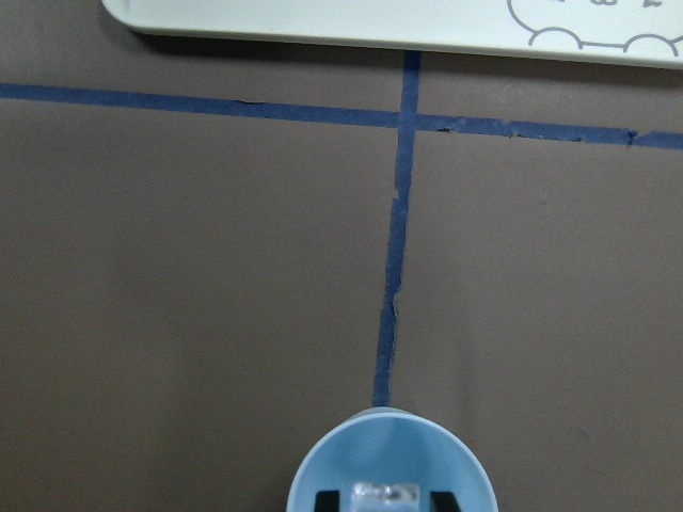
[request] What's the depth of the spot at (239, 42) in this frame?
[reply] Approximately 299 millimetres.
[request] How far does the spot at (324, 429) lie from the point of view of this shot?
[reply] Somewhere near 263 millimetres.
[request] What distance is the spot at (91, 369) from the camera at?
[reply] About 274 millimetres.
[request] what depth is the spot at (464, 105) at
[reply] Approximately 286 millimetres.
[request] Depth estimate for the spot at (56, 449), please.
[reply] 269 millimetres.
